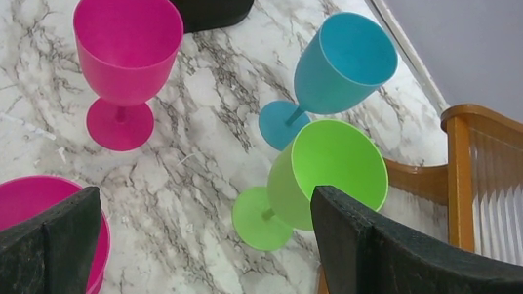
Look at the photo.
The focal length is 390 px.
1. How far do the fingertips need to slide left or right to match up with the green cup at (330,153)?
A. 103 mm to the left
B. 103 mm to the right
B.
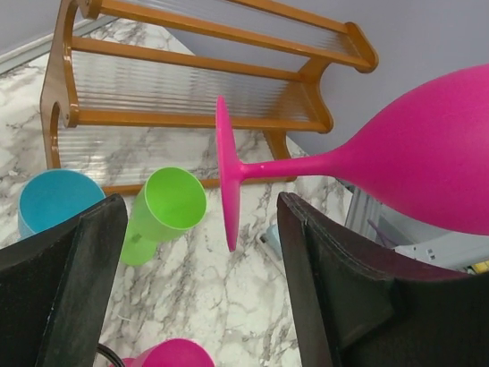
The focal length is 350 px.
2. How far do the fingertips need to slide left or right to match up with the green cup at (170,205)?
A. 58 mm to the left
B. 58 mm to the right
A.
